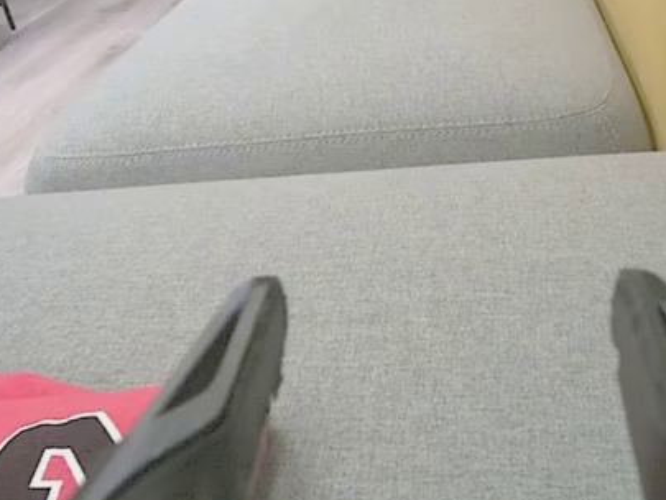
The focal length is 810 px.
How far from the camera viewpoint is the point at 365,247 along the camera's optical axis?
418 mm

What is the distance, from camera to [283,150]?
68.8 centimetres

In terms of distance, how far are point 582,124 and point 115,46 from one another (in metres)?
1.89

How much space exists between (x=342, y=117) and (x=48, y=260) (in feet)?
0.97

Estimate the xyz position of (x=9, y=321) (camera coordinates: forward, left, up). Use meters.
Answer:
(0.419, 0.157, -0.035)

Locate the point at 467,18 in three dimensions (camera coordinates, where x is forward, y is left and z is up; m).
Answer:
(0.800, -0.135, 0.232)

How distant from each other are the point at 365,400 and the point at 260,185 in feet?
0.80

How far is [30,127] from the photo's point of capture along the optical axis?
1827 millimetres

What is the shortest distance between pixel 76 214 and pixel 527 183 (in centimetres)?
28.2

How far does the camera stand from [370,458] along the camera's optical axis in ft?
0.97

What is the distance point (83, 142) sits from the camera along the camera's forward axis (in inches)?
29.41

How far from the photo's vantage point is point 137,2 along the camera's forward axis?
8.975ft

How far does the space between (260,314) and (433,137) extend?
573mm

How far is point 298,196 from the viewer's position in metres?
0.50

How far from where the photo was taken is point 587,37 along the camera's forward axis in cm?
76.5

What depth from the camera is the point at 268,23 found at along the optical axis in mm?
860

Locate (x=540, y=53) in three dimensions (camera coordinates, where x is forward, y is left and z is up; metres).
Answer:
(0.722, -0.190, 0.180)
